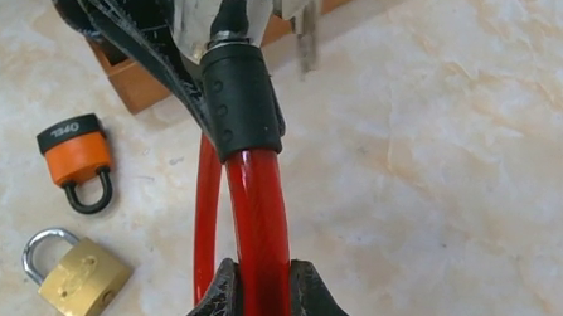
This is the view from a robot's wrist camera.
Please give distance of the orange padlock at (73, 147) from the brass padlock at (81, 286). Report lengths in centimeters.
10.2
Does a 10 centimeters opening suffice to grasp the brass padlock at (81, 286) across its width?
yes
